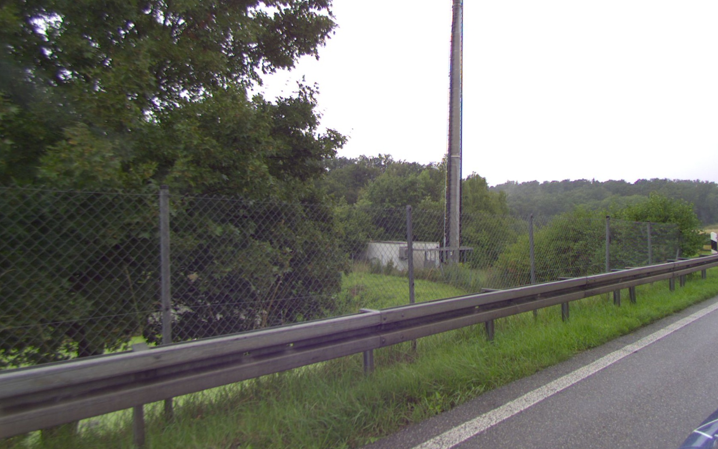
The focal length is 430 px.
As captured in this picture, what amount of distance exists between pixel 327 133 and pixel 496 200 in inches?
2721

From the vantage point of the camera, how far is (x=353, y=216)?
1777 inches

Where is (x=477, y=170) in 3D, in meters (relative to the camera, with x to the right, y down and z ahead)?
(18.66, -8.05, 66.34)

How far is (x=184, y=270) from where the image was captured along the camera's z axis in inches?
180

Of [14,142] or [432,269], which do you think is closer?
[14,142]

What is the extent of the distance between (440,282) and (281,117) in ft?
96.2

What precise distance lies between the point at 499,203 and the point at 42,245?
2868 inches

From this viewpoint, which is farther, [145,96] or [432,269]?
[432,269]

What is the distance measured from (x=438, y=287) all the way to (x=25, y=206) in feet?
97.1

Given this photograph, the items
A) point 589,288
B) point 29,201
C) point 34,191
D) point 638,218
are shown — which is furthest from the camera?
point 638,218

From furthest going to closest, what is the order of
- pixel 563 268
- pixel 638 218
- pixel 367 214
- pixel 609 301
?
pixel 367 214, pixel 563 268, pixel 638 218, pixel 609 301

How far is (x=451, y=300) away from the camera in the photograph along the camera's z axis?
25.7m

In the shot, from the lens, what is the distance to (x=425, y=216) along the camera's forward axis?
4851 centimetres

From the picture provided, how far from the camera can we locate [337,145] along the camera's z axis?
7021 mm

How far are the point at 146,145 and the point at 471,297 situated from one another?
2575cm

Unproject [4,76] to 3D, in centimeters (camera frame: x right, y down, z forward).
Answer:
(-333, -134, 404)

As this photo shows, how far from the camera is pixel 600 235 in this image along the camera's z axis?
50.0 ft

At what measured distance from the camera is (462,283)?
31.0 metres

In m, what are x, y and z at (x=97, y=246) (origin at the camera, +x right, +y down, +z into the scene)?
(-2.51, 0.21, 4.15)

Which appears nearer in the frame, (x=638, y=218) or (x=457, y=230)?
(x=638, y=218)

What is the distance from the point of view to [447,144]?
46.8 metres

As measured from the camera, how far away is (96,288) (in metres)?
3.81

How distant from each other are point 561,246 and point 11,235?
17.7m
